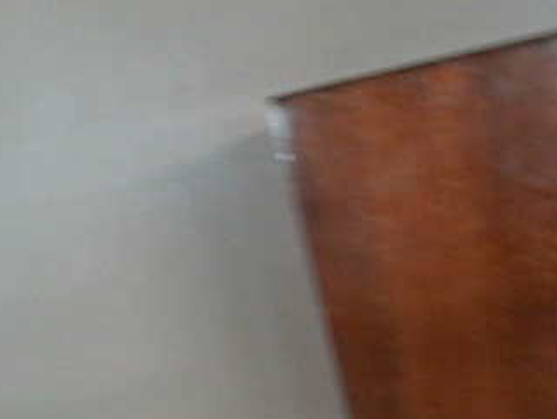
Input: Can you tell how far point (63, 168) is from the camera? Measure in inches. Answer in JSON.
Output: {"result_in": 23.2}
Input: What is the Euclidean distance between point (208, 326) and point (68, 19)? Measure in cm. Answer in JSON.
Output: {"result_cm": 27.3}
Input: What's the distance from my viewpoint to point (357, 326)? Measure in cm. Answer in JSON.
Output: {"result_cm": 35.3}
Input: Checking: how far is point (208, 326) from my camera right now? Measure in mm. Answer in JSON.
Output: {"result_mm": 586}
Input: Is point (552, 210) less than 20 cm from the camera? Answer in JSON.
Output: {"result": false}
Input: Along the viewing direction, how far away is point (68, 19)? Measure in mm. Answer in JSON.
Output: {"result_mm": 576}
